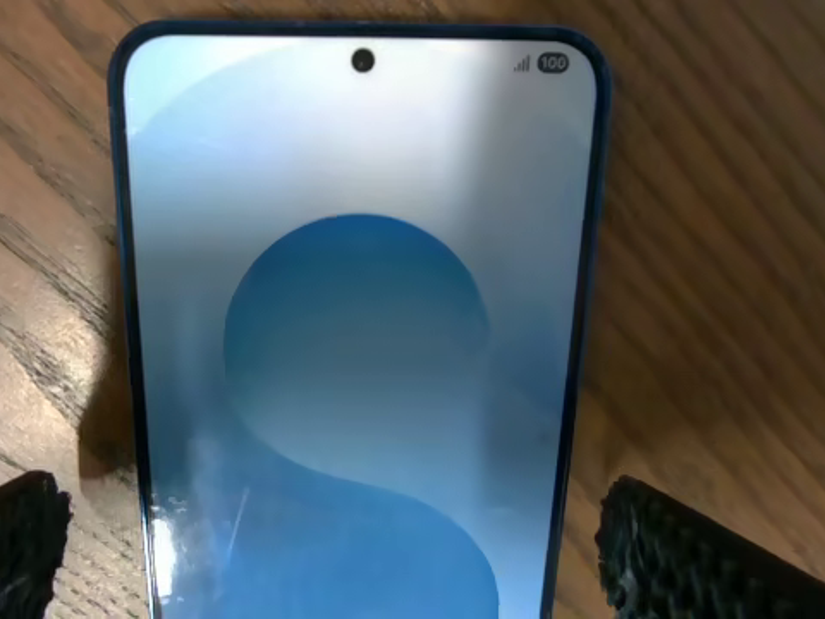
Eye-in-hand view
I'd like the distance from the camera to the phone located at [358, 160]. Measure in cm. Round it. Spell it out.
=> Eight centimetres.
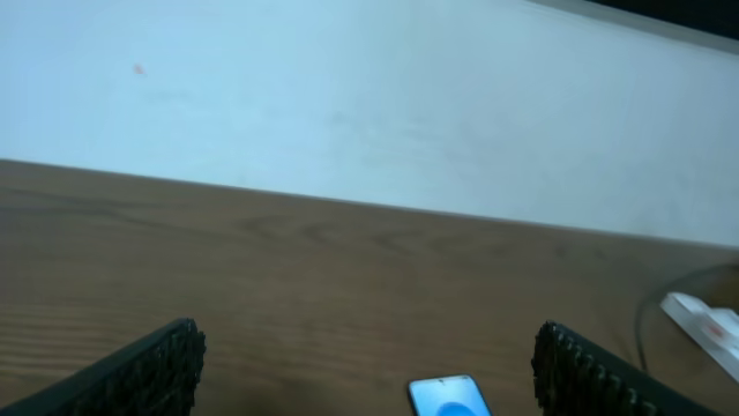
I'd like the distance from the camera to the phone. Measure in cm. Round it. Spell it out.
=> Thirty-seven centimetres.
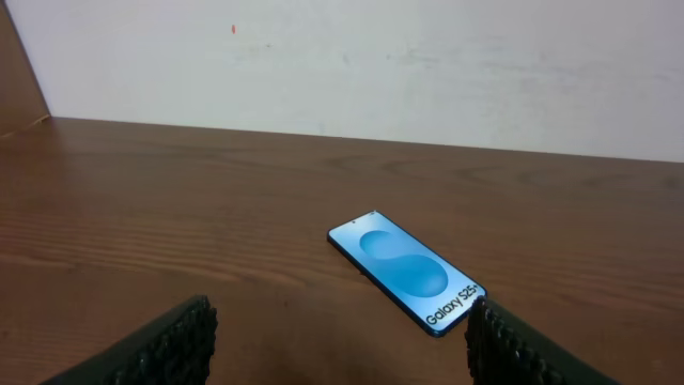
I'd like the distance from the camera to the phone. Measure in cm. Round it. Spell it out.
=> Thirty-two centimetres.
